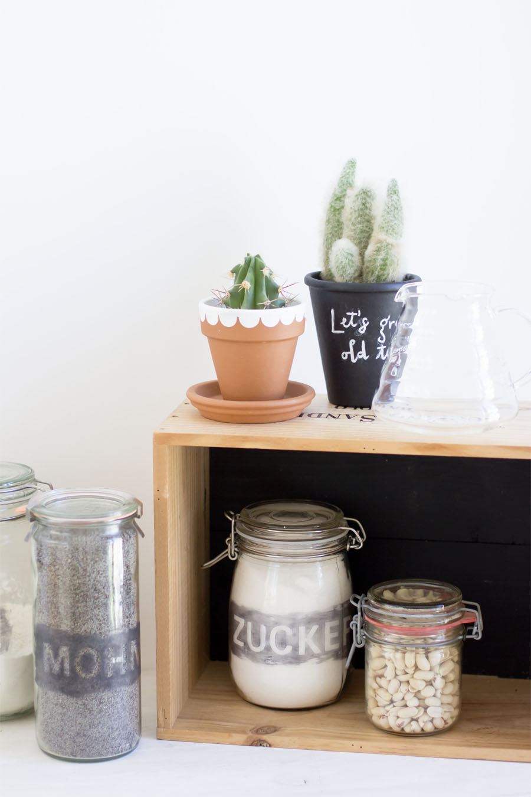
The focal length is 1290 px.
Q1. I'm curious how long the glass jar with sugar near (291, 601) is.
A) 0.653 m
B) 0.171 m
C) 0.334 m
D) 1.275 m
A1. B)

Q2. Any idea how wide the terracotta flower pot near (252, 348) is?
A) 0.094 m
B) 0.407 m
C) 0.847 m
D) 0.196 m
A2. A)

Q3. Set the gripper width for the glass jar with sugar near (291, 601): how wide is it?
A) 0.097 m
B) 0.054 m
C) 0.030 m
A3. A)

